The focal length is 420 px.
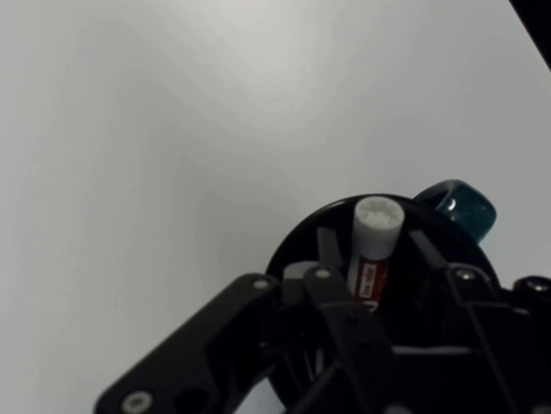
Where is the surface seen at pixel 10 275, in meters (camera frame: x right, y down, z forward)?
(-0.157, 0.041, 0.257)

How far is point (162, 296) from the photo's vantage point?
257mm

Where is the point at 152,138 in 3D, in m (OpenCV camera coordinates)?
(-0.077, -0.043, 0.269)

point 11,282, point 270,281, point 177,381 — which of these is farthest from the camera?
point 11,282

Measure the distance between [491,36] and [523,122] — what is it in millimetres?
63

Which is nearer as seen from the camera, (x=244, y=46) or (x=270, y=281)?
(x=270, y=281)

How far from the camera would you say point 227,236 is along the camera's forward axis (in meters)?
0.262

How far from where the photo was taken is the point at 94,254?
0.851 feet

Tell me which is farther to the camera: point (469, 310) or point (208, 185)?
point (208, 185)

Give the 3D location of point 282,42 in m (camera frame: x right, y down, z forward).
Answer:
(0.005, -0.108, 0.278)

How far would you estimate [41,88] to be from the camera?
27.1 centimetres

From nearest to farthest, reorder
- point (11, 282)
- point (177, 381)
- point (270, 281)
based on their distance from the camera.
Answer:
point (177, 381)
point (270, 281)
point (11, 282)

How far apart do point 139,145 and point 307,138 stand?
4.16 inches

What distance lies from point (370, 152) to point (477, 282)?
16.0 centimetres

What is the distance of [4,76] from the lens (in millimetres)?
271

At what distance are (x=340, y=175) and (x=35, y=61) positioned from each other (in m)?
0.206

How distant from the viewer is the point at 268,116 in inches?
10.70

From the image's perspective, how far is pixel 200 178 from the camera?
26.6 cm

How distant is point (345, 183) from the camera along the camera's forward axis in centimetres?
26.8

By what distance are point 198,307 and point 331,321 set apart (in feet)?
0.576

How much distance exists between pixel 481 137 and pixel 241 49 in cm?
16.9

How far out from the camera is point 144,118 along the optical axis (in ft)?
0.886

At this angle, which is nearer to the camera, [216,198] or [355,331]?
[355,331]
